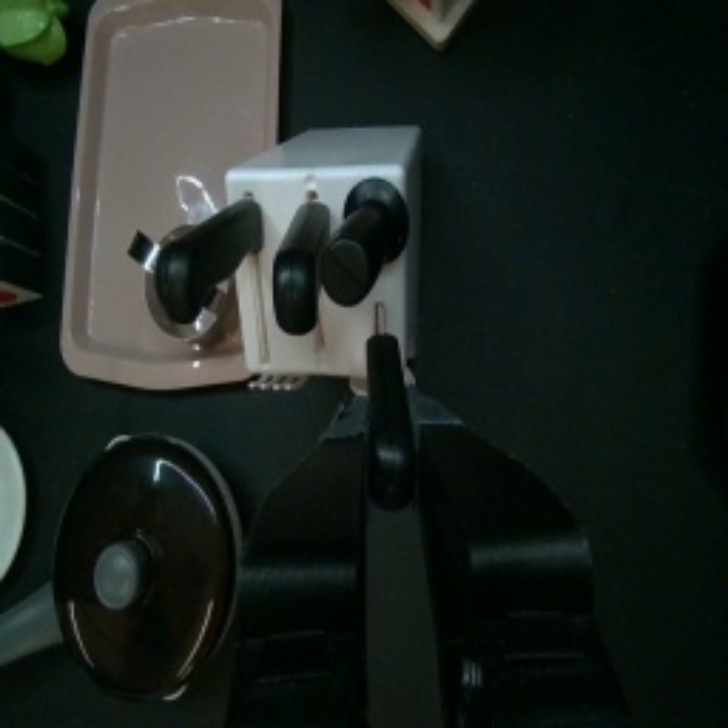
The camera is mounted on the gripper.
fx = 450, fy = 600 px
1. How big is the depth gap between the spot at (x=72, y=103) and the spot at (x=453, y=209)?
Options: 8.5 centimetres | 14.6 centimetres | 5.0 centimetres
5.0 centimetres
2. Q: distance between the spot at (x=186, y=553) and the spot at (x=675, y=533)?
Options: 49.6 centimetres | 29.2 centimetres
29.2 centimetres
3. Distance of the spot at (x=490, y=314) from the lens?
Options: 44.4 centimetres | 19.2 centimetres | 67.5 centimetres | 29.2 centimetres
29.2 centimetres
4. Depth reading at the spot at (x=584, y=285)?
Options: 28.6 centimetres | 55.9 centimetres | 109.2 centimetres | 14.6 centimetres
28.6 centimetres
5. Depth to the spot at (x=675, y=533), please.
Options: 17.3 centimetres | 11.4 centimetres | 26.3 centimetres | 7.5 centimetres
26.3 centimetres
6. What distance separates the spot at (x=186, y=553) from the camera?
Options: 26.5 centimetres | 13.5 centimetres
26.5 centimetres
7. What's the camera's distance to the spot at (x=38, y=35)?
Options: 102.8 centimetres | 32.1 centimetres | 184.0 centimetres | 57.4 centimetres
32.1 centimetres
